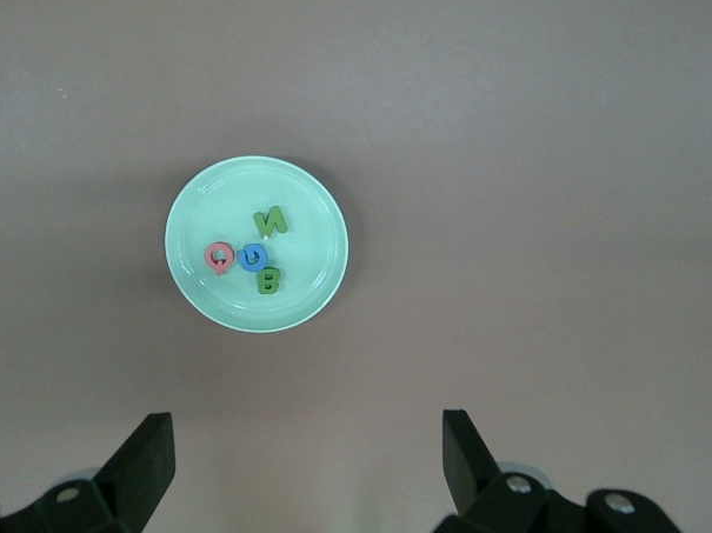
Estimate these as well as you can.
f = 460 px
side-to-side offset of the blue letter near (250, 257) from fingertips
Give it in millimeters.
Probably 84 millimeters to the left.
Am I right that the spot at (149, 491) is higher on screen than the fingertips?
No.
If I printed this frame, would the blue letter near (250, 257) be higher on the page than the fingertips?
Yes.
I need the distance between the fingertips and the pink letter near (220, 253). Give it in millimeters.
Distance is 377 millimeters.
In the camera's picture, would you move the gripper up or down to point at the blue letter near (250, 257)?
Camera frame says up.
